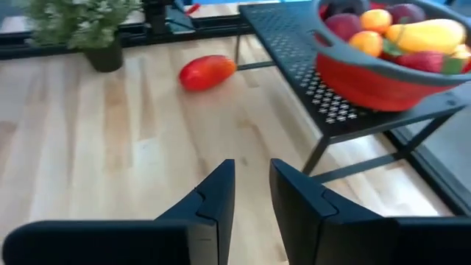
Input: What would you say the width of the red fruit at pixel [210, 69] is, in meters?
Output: ~0.060m
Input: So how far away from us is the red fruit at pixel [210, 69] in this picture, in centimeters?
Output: ~46.1cm
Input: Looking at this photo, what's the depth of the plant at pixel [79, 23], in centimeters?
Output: ~36.9cm
